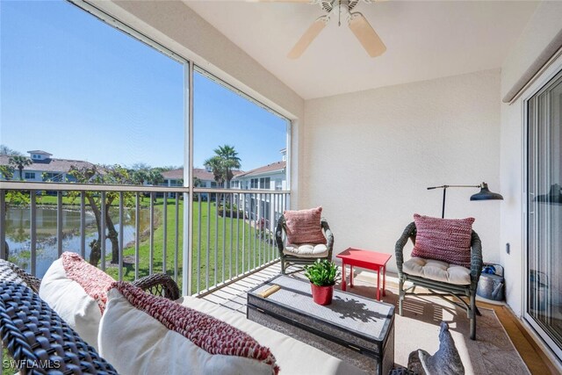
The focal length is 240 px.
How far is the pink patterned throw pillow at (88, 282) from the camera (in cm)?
86.1
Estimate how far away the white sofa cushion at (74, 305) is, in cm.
79.1
